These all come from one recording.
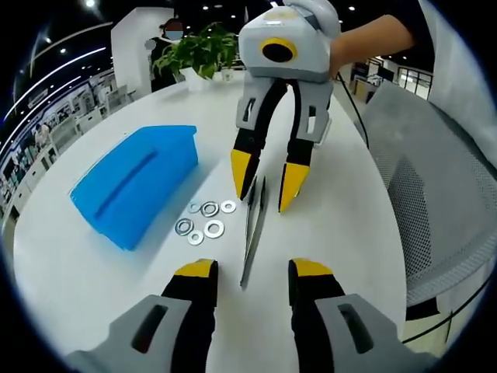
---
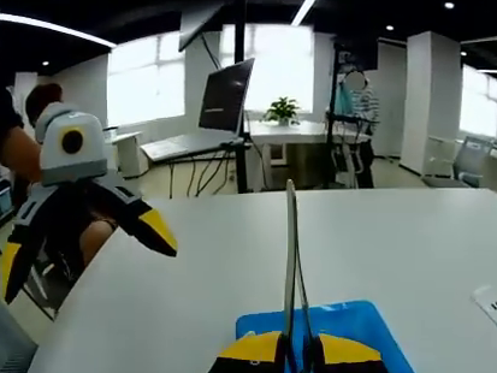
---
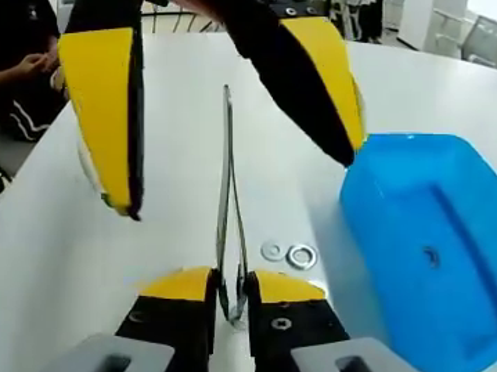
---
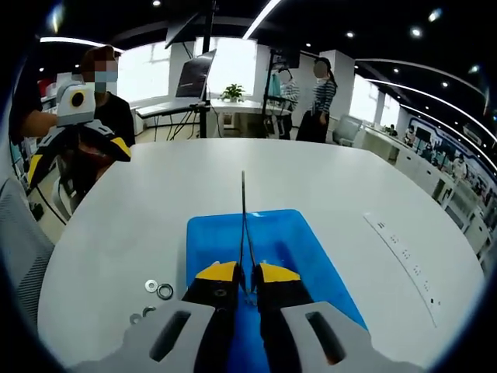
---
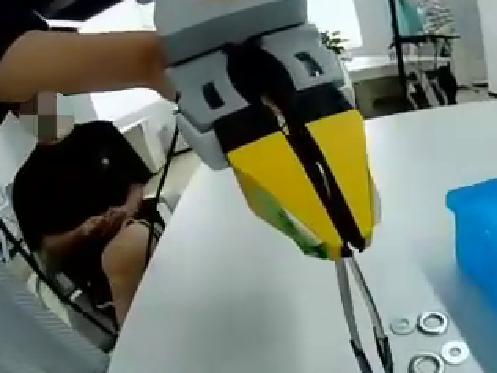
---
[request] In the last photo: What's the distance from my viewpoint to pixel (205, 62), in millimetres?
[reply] 161 millimetres
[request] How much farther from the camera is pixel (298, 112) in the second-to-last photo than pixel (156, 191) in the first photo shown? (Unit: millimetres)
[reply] 3900 millimetres
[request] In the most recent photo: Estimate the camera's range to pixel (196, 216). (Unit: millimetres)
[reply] 424 millimetres
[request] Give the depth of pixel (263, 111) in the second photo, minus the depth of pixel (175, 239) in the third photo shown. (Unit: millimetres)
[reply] 4013 millimetres
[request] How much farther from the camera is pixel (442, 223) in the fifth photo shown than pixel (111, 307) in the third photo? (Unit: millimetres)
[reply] 101 millimetres
